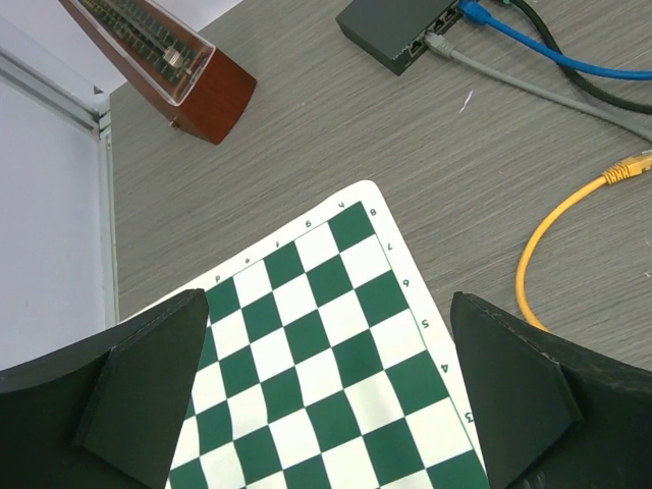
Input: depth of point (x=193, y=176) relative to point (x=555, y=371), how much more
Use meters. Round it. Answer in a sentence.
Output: From the camera, point (x=193, y=176) is more distant than point (x=555, y=371) by 0.44 m.
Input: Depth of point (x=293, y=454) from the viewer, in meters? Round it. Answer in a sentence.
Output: From the viewpoint of this photo, point (x=293, y=454) is 0.35 m away.
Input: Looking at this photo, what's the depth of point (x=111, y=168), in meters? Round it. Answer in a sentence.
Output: Point (x=111, y=168) appears at a camera distance of 0.60 m.
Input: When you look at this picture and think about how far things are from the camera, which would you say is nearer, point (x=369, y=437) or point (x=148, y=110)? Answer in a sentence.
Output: Between point (x=148, y=110) and point (x=369, y=437), the nearer to the camera turns out to be point (x=369, y=437).
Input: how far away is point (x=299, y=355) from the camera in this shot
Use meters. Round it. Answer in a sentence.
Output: Seen from the camera, point (x=299, y=355) lies at a depth of 0.38 m.
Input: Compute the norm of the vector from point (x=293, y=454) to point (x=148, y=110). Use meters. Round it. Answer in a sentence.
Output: The distance from point (x=293, y=454) to point (x=148, y=110) is 0.48 m.
